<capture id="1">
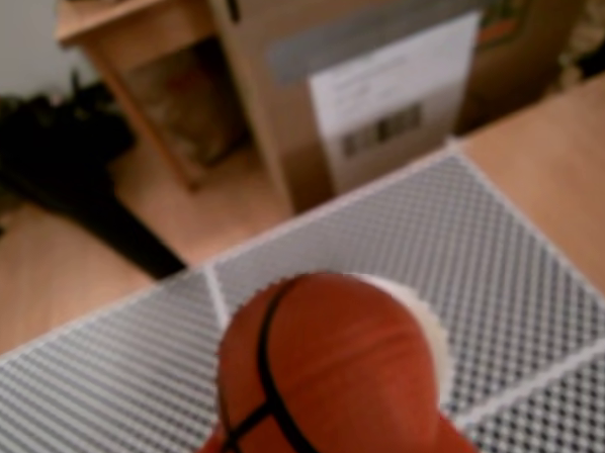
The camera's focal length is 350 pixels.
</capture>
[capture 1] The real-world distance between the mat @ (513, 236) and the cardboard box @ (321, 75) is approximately 24 cm.
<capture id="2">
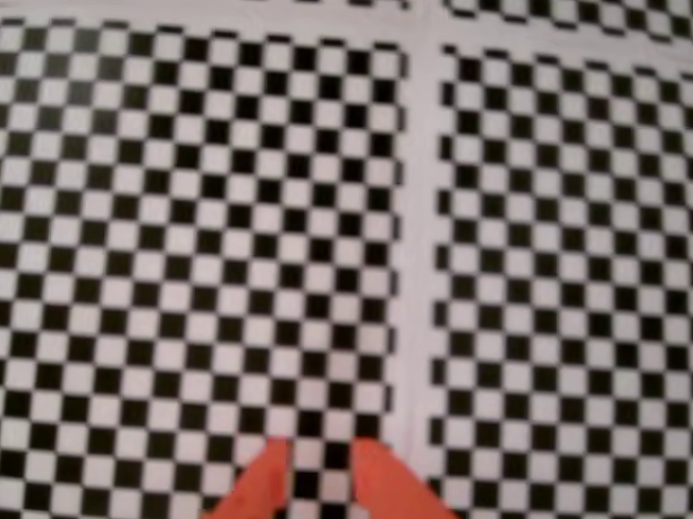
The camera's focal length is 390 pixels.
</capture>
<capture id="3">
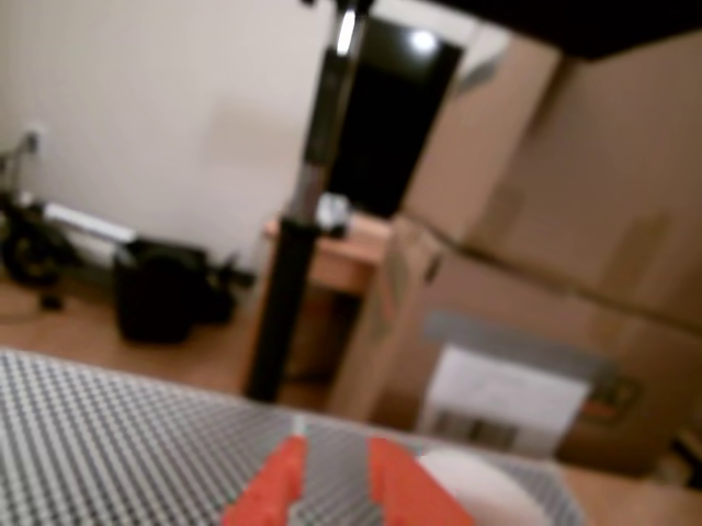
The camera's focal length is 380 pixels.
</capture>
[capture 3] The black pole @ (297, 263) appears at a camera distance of 31 cm.
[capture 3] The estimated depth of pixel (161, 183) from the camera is 126 cm.
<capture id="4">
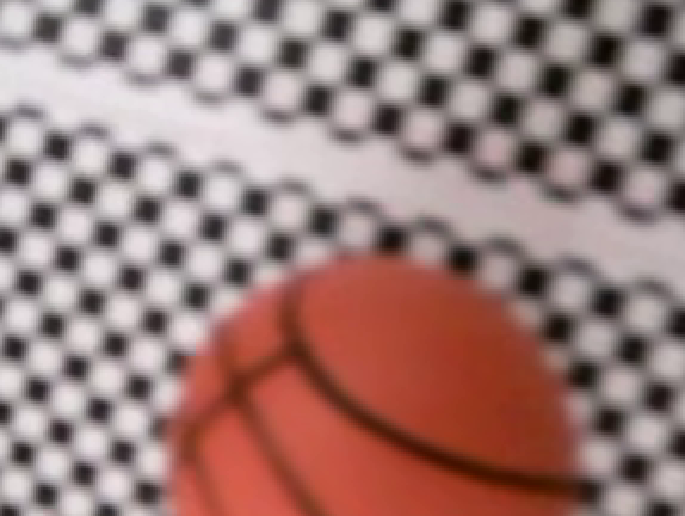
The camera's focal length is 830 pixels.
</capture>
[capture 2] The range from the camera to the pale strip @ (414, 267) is 10 cm.
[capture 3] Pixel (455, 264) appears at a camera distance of 45 cm.
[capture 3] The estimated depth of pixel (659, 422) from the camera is 55 cm.
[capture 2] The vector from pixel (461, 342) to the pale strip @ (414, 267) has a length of 2 cm.
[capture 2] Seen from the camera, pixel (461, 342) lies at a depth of 10 cm.
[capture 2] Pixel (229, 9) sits 9 cm from the camera.
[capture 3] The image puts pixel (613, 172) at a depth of 43 cm.
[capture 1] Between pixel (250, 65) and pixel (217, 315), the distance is 23 cm.
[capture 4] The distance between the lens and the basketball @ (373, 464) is 10 cm.
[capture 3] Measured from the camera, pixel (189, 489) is 26 cm away.
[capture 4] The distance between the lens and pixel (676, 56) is 15 cm.
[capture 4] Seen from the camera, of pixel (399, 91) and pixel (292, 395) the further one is pixel (399, 91).
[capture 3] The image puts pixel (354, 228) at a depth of 104 cm.
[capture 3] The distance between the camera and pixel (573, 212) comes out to 45 cm.
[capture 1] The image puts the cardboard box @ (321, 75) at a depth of 37 cm.
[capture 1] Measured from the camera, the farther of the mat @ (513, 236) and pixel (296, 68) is pixel (296, 68).
